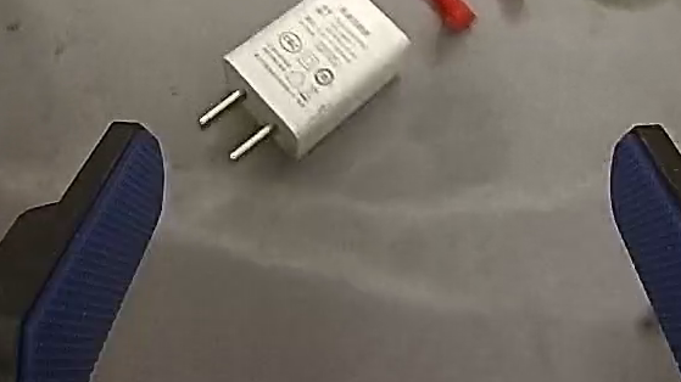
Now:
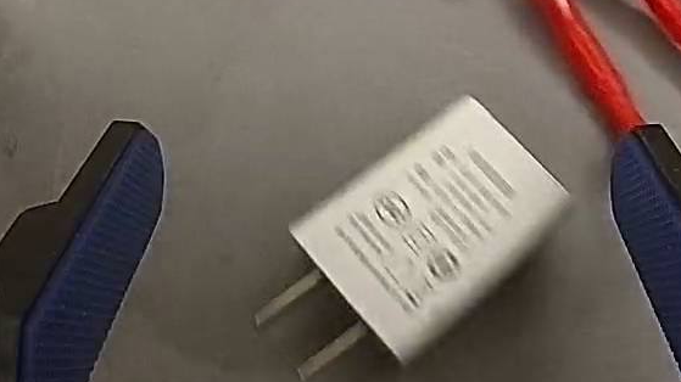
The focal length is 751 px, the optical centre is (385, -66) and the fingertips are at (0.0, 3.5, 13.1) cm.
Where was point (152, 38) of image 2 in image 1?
out of view
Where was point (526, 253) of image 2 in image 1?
[384, 79]
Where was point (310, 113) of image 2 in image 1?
out of view
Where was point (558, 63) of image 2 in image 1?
out of view
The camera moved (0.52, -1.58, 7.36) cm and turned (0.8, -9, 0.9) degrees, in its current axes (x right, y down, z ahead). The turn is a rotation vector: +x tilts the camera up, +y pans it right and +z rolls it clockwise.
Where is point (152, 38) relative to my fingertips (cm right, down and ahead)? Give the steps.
Match in image 1: out of view, so can't triangulate
Depth ≈ 16.4 cm
Right of the camera ≈ -5.3 cm
Down from the camera ≈ 2.4 cm
Offset = (right, down, depth) - fingertips = (-5.3, 2.4, 16.4) - (0.0, 3.5, 13.1) = (-5.3, -1.1, 3.3) cm
Would the fingertips close on that exact spot? no
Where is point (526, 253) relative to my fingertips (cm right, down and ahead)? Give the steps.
Match in image 1: (384, 79)
Lens distortion: too large to triangulate
Depth ≈ 13.6 cm
Right of the camera ≈ 2.8 cm
Down from the camera ≈ 6.3 cm
Offset = (right, down, depth) - fingertips = (2.8, 6.3, 13.6) - (0.0, 3.5, 13.1) = (2.8, 2.8, 0.5) cm
Would the fingertips close on that exact spot? no
